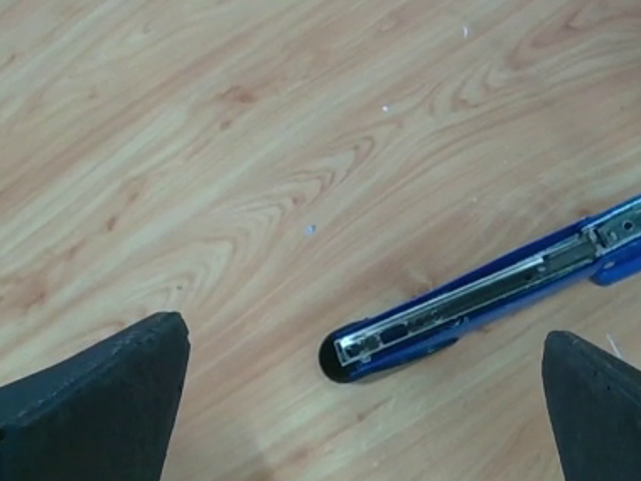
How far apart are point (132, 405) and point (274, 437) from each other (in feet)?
0.797

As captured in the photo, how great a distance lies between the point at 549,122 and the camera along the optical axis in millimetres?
349

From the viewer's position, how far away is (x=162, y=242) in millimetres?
411

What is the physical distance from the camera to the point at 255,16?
1.434 feet

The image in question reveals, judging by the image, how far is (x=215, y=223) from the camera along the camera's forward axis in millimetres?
402

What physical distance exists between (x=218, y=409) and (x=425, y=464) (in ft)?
0.391

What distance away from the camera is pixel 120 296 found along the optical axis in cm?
41.0

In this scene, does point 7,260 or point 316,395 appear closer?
point 316,395

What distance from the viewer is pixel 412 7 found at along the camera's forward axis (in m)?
0.399

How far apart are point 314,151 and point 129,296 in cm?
14.4

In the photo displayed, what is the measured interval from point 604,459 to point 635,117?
27.1 cm

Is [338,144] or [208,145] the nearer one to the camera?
[338,144]

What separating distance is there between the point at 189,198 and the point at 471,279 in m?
0.187

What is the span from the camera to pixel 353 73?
400 mm

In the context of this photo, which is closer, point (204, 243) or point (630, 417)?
point (630, 417)

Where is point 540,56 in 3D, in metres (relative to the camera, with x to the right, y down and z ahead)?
(0.123, -0.102, 0.362)

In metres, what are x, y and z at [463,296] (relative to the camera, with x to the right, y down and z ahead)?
(0.069, 0.027, 0.314)

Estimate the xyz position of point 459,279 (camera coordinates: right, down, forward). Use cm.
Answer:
(6.8, 1.9, 31.8)

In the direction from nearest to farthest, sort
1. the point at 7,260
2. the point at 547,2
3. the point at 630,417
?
1. the point at 630,417
2. the point at 547,2
3. the point at 7,260

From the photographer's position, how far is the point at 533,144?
1.143 ft

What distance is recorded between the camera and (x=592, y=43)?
354 mm

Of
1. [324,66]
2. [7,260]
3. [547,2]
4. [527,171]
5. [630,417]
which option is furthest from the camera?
[7,260]

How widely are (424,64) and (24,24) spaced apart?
0.316 m
